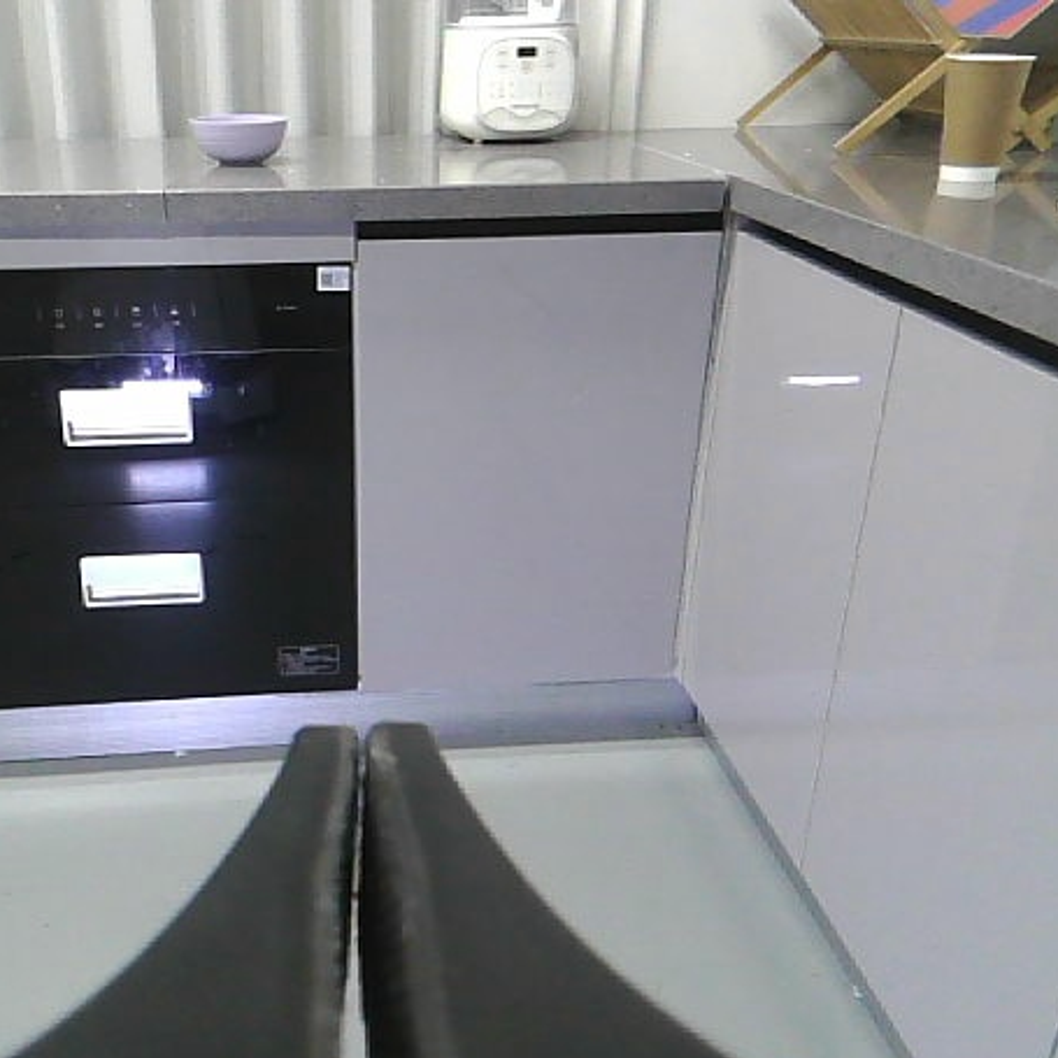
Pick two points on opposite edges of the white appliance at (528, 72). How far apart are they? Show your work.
Actual span: about 21.6 cm
Opposite edges: (440, 72), (577, 72)
Span in pixels = 577 - 440 = 137 px
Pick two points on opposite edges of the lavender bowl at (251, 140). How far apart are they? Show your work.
Actual span: about 11.5 cm
Opposite edges: (196, 140), (282, 140)
Span in pixels = 282 - 196 = 86 px
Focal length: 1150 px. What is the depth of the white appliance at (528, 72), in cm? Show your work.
Depth = focal length * actual span / span in pixels = 1150 * 21.6 / 137 = 181.3 cm
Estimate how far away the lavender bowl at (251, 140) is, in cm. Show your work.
Depth = focal length * actual span / span in pixels = 1150 * 11.5 / 86 = 153.8 cm
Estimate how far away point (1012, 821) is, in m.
0.904
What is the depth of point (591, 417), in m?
1.525
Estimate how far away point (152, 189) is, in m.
1.371
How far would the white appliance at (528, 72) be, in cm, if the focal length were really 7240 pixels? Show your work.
Depth = focal length * actual span / span in pixels = 7240 * 21.6 / 137 = 1141.5 cm
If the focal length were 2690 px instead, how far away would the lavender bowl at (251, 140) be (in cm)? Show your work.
Depth = focal length * actual span / span in pixels = 2690 * 11.5 / 86 = 359.7 cm
